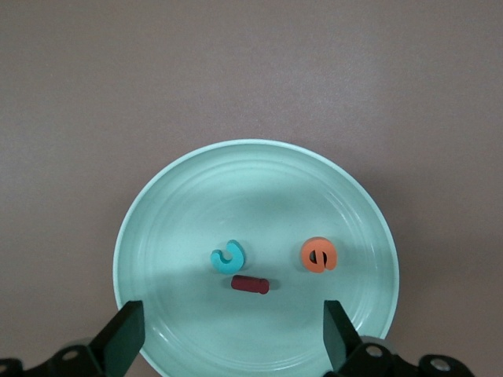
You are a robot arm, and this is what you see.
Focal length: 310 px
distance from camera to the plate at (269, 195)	0.22m
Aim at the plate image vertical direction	up
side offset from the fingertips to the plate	right: 0.02m
